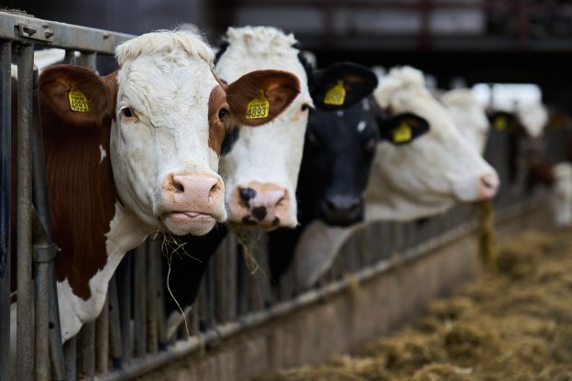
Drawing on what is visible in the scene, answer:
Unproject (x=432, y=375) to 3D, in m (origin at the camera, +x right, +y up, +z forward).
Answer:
(0.75, -0.95, 5.31)

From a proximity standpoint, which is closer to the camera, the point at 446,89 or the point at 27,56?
the point at 27,56

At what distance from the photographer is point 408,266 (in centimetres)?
940

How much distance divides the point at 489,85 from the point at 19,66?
693 inches

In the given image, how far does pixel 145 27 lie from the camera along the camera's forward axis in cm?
1615

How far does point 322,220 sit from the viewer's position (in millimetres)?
5718

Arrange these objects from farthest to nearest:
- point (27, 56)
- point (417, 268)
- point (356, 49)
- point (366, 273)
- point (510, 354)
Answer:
1. point (356, 49)
2. point (417, 268)
3. point (366, 273)
4. point (510, 354)
5. point (27, 56)

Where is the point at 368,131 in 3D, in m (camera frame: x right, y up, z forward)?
(0.47, 0.34, 5.94)

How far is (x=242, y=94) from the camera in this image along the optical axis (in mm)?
4087

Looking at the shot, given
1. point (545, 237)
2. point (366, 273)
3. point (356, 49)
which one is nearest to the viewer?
point (366, 273)

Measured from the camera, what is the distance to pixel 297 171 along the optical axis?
15.9 ft

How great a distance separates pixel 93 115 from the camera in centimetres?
381

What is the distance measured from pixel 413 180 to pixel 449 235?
4290 millimetres

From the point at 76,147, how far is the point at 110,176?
0.63ft

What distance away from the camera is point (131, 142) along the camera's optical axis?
12.1ft

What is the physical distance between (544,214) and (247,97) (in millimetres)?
14473

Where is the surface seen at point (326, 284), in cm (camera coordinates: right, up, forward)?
(29, -66, 730)

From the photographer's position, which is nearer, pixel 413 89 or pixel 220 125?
pixel 220 125

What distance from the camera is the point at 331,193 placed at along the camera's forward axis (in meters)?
5.61

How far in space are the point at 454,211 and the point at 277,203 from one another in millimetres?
7245

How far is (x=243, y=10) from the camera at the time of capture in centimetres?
1801

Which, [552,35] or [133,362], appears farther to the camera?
[552,35]

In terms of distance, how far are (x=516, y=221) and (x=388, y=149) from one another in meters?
9.11
